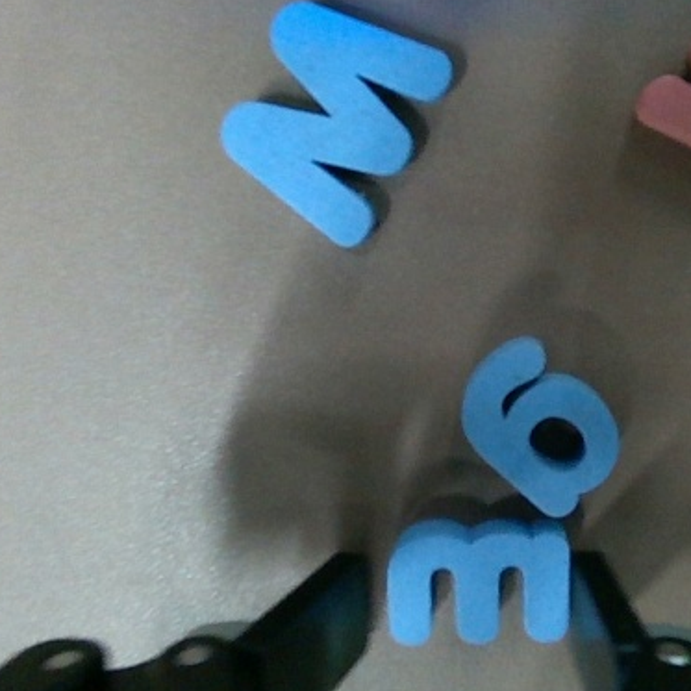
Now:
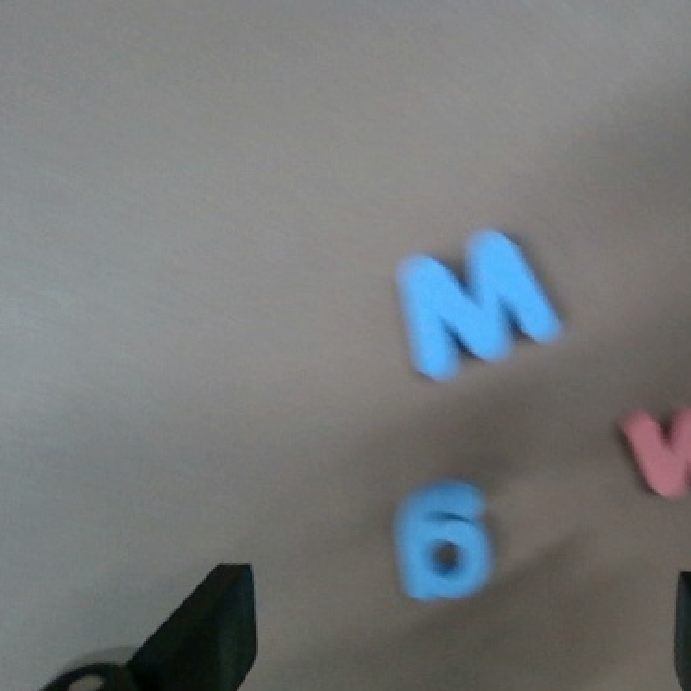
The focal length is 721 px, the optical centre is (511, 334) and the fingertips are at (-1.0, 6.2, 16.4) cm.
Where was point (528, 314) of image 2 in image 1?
[399, 69]
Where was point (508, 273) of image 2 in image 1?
[333, 42]
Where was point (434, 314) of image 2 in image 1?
[298, 165]
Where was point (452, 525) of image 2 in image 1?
[527, 398]
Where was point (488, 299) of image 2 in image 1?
[335, 95]
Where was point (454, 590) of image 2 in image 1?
[590, 481]
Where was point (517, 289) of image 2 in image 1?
[363, 53]
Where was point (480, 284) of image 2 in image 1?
[315, 85]
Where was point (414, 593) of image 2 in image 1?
[550, 514]
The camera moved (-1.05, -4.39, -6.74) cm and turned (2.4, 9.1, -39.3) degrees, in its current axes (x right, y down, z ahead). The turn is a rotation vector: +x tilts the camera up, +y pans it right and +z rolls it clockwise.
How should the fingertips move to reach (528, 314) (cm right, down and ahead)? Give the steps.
Same point in image 1: (399, 69)
Lens distortion: small
Corrected for the turn = (399, 69) rotated by (-2.4, -9.1, 39.3) degrees = (477, 48)
Parallax in y = 48 − 314 = -266 px
Pixels from centre = 48 − 334 = -286 px
Depth = (focal length × move down − pixels from centre × move ahead) / parallax = (721 × (-4.39) − (-286) × (-6.74)) / (-266) = (-3165.19 − 1927.64) / (-266) = -5092.83 / (-266) = 19.1 cm
Right of the camera = (x − centre x) × depth / focal length = (528 − 511) × 19.1 / 721 = 0.5 cm
Down from the camera = (y − centre y) × depth / focal length = (314 − 334) × 19.1 / 721 = -0.5 cm
Offset = (right, down, depth) − fingertips = (0.5, -0.5, 19.1) − (-1.0, 6.2, 16.4) = (1.5, -6.7, 2.7) cm
Between the fingers? no
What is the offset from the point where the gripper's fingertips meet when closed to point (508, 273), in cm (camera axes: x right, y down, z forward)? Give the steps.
Same point in image 1: (333, 42)
Lens distortion: small
Corrected for the turn = (333, 42) rotated by (-2.4, -9.1, 39.3) degrees = (443, -18)
Parallax in y = -18 − 273 = -291 px
Pixels from centre = -18 − 334 = -352 px
Depth = (focal length × move down − pixels from centre × move ahead) / parallax = (721 × (-4.39) − (-352) × (-6.74)) / (-291) = (-3165.19 − 2372.48) / (-291) = -5537.67 / (-291) = 19.0 cm
Right of the camera = (x − centre x) × depth / focal length = (508 − 511) × 19.0 / 721 = -0.1 cm
Down from the camera = (y − centre y) × depth / focal length = (273 − 334) × 19.0 / 721 = -1.6 cm
Offset = (right, down, depth) − fingertips = (-0.1, -1.6, 19.0) − (-1.0, 6.2, 16.4) = (0.9, -7.8, 2.6) cm
Between the fingers? no
